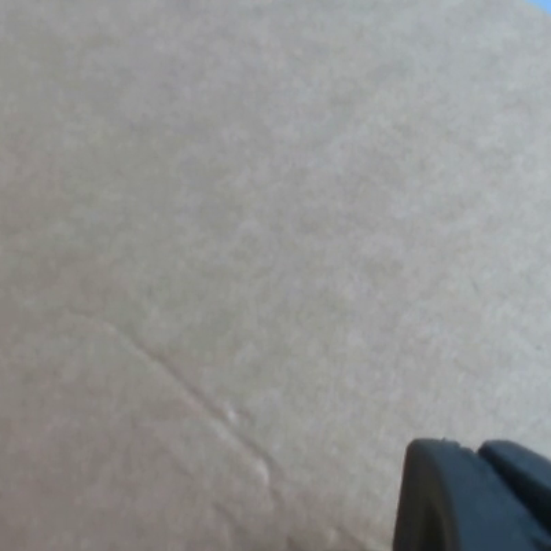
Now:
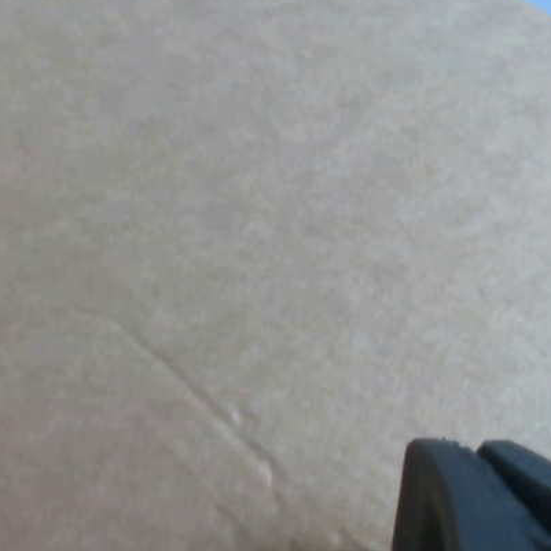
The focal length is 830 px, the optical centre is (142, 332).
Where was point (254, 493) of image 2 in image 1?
[251, 492]
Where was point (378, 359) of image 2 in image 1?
[373, 355]
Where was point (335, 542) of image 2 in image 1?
[333, 538]
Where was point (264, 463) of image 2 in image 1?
[260, 461]
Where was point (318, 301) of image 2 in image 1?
[312, 299]
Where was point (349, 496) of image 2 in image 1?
[345, 493]
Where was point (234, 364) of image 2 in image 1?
[229, 363]
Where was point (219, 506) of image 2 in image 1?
[216, 505]
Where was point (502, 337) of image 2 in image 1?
[496, 331]
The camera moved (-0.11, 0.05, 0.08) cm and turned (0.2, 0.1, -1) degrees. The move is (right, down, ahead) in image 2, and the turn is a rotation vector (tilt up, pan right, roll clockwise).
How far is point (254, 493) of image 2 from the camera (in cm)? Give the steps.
In image 1: (251, 492)
Lens distortion: small
Without the rotation = (251, 492) rotated by (-0.2, -0.1, 1) degrees = (247, 497)
Disparity in x = 247 - 254 = -7 px, too small to triangulate
Depth by eye ≈ 12.8 cm
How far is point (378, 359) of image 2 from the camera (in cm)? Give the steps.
In image 1: (373, 355)
Lens distortion: small
Without the rotation = (373, 355) rotated by (-0.2, -0.1, 1) degrees = (371, 362)
Disparity in x = 371 - 378 = -7 px, too small to triangulate
Depth by eye ≈ 14.8 cm
